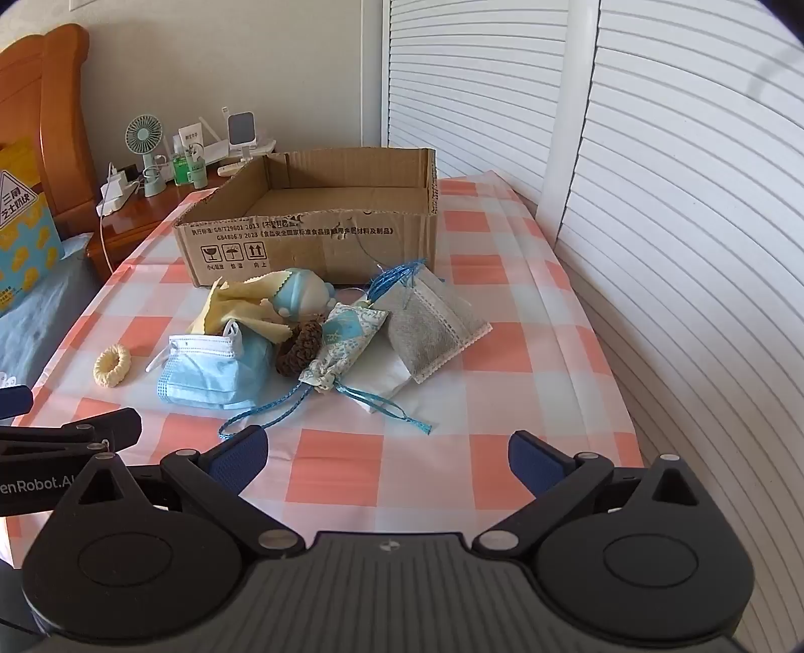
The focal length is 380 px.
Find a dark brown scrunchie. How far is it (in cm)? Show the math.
Location: (294, 354)
Edges: (279, 372), (320, 324)
Apparent size = √((320 - 279)² + (372 - 324)²) = 63 px
Physical size ≈ 4.5 cm
Depth = focal length × physical size / apparent size = 380 × 4.5 / 63 = 27.1 cm
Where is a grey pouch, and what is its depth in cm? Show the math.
Location: (431, 325)
Edges: (391, 345), (457, 296)
Apparent size = √((457 - 391)² + (345 - 296)²) = 82 px
Physical size ≈ 6.2 cm
Depth = focal length × physical size / apparent size = 380 × 6.2 / 82 = 28.7 cm
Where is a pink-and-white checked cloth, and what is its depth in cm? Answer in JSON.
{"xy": [344, 468], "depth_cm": 22.4}
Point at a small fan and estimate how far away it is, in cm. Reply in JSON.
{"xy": [143, 132], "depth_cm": 65.2}
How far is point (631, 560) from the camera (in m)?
0.044
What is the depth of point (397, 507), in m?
0.203
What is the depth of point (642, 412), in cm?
38.6
